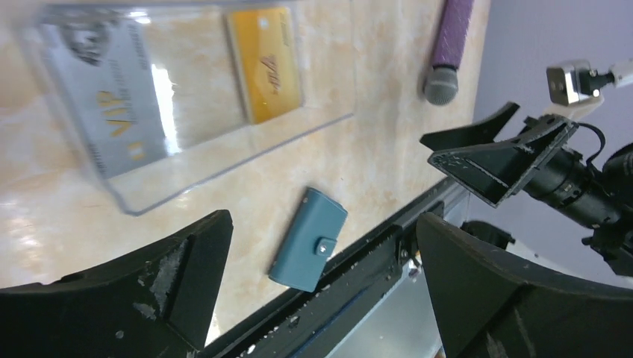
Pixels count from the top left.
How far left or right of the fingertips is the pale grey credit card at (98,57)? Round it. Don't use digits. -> thirteen centimetres to the left
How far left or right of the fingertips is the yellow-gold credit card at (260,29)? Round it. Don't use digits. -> five centimetres to the left
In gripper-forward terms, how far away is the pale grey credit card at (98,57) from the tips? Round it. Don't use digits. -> nine centimetres
